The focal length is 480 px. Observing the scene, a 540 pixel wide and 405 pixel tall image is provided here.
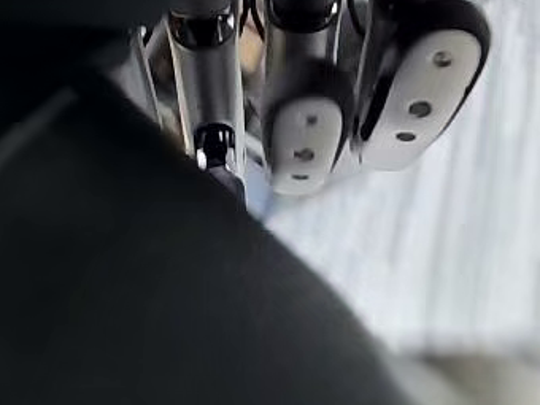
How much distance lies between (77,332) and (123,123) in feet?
0.089

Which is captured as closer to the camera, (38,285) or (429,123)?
(38,285)

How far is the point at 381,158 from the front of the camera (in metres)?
0.125

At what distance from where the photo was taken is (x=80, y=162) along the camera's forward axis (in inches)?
2.26

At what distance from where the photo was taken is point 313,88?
4.04 inches

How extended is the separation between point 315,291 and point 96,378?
3.5 cm

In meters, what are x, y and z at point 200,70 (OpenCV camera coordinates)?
(-0.016, -0.030, 0.111)

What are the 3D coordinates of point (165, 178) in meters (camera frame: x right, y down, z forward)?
(-0.014, -0.003, 0.064)

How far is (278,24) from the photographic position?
0.098 meters

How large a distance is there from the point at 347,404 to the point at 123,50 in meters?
0.055

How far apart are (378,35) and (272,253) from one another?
4.9cm

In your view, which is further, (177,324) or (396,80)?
(396,80)

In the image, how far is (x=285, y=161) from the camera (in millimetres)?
119

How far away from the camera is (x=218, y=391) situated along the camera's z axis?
56 mm

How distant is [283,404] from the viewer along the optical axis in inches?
2.37

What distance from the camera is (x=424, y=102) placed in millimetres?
106

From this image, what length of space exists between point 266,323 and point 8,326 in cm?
3.1

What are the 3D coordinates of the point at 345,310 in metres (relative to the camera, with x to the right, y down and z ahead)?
(0.012, 0.018, 0.079)

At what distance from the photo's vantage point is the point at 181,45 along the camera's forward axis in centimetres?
10.7

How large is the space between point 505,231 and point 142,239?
0.769 metres

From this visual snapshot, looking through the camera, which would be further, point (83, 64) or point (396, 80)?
point (396, 80)
